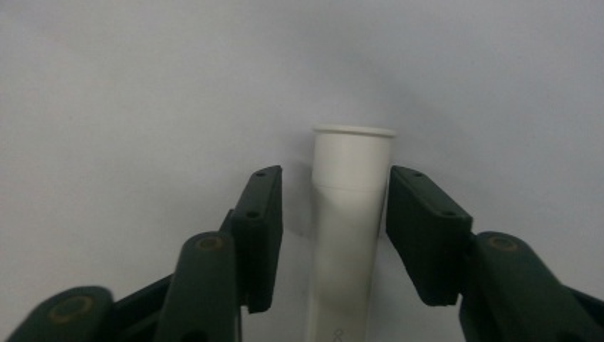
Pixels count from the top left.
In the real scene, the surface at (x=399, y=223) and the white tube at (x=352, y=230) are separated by 0.6 inches, point to point.
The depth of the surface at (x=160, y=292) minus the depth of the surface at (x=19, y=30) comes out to -1.8 inches.
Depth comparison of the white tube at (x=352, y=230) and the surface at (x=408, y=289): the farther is the surface at (x=408, y=289).
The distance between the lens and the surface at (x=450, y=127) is 4.7 inches.
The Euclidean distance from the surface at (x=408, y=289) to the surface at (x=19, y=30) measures 6.8 inches.
